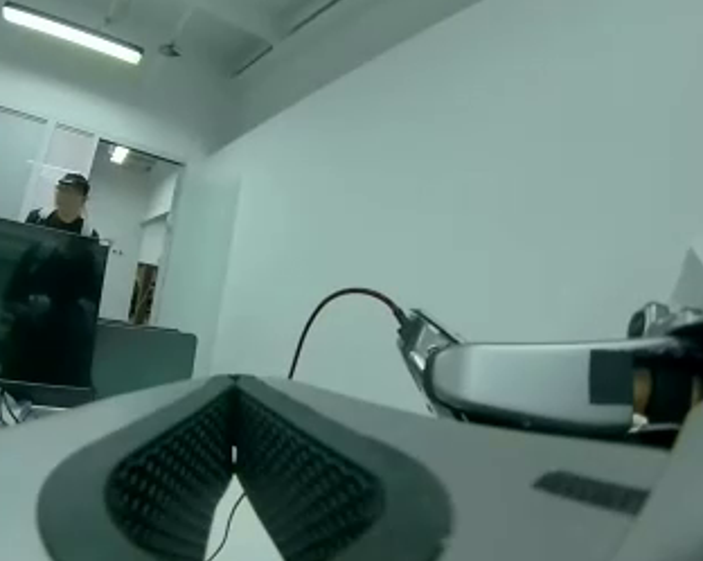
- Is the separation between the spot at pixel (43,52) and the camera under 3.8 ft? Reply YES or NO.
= NO
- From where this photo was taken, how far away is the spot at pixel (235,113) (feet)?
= 10.5
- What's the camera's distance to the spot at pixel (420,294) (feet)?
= 4.7
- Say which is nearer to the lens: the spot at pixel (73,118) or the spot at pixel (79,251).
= spot at pixel (79,251)
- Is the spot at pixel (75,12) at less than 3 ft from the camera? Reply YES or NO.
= NO
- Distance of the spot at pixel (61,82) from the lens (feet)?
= 6.4
